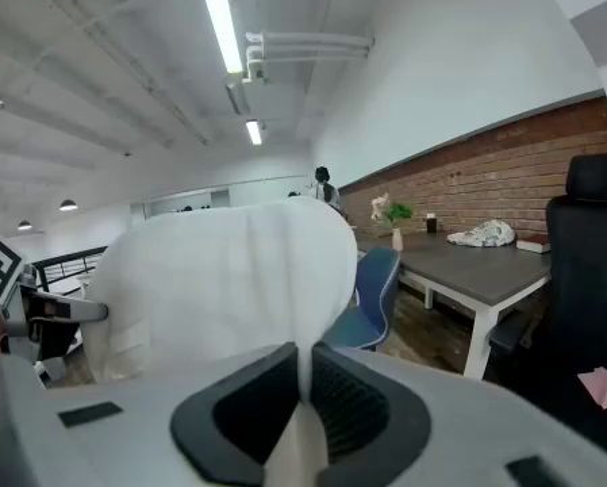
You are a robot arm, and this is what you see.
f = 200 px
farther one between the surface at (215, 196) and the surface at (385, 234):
surface at (215, 196)
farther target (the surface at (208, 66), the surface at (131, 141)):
surface at (131, 141)
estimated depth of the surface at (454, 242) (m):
1.05
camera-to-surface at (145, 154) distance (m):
4.87
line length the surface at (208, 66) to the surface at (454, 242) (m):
3.71
